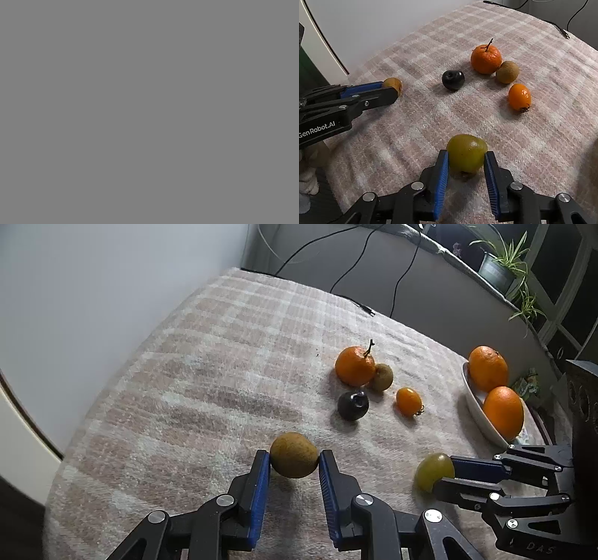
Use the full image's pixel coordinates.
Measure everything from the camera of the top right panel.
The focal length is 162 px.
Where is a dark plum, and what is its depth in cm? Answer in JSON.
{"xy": [452, 80], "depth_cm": 17.1}
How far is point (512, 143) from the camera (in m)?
0.143
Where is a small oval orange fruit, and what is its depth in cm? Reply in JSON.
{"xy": [519, 97], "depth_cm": 15.3}
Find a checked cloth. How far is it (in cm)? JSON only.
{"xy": [555, 59], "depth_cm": 20.1}
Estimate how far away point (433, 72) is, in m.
0.202
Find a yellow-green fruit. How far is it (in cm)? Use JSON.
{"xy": [466, 152], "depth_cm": 11.7}
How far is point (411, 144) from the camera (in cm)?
15.1
